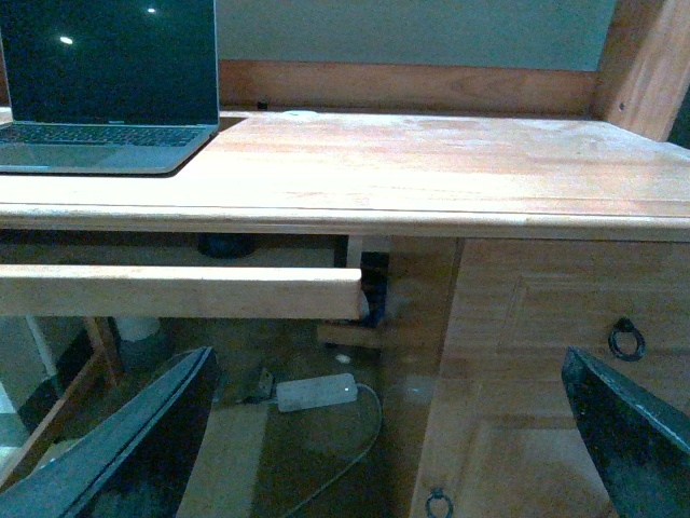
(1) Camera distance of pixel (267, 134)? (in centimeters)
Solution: 62.3 cm
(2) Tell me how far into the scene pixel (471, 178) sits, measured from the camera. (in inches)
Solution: 18.6 in
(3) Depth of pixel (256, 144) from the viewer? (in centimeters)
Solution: 57.4 cm
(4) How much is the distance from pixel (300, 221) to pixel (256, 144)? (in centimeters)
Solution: 24.0 cm
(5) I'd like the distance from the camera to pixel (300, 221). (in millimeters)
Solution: 384 mm
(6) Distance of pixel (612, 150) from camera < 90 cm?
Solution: yep
